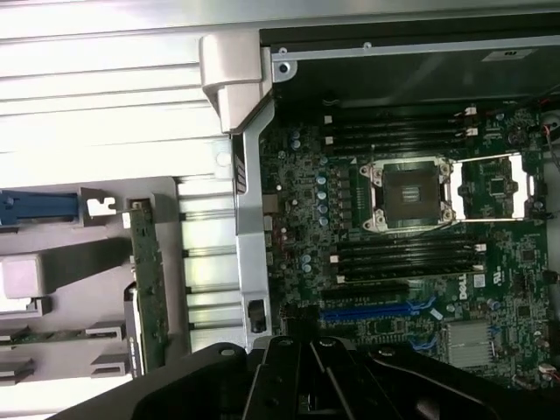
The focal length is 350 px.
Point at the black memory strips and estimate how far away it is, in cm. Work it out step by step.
Position in the image: (407, 259)
Endpoints: (331, 263), (480, 253)
Apparent size = √((480 − 331)² + (263 − 253)²) = 149 px
True size ≈ 15.6 cm
Distance = focal length × true size ÷ apparent size = 350 × 15.6 ÷ 149 = 36.6 cm
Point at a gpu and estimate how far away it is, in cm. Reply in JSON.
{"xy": [147, 289], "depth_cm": 30.6}
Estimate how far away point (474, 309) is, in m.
0.359
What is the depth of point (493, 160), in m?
0.355
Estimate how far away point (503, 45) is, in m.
0.214
